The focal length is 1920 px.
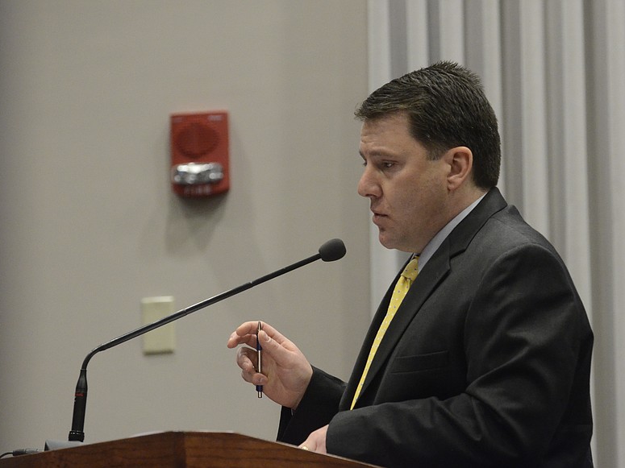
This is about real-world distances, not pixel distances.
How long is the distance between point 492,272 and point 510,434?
406mm

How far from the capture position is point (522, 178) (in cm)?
648

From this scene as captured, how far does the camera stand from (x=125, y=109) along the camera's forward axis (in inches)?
285

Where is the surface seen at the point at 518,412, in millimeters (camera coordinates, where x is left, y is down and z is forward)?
(-379, 329, 3527)

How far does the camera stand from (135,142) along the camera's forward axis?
23.6 feet

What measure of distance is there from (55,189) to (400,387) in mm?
3544

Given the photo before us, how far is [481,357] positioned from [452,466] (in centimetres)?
22

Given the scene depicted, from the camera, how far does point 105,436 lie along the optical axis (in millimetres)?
6978

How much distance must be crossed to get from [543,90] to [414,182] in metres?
2.21

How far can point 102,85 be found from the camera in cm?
727

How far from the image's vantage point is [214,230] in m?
7.07

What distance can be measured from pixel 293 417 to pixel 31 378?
2.46 m

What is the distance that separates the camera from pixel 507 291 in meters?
3.73

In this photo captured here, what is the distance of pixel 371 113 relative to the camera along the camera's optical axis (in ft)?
14.9

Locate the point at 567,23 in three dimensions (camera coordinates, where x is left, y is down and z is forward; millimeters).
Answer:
(-864, -714, 6514)

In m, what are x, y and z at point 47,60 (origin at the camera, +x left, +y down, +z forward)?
(1.01, -0.67, 7.35)

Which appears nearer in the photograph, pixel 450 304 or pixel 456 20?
pixel 450 304

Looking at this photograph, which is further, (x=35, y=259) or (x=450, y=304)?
(x=35, y=259)

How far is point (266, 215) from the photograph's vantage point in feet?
23.1

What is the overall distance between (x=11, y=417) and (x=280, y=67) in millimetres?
1640

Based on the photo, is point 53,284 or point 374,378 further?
point 53,284
